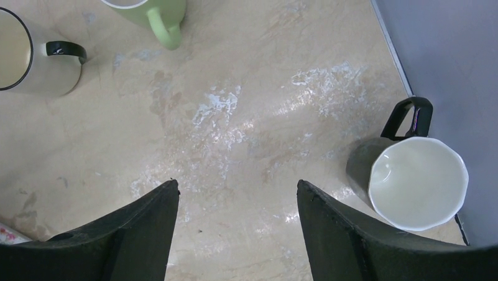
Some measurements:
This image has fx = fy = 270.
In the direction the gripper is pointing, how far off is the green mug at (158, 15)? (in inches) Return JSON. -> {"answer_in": 7.8}
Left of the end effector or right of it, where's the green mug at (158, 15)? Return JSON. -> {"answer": "left"}
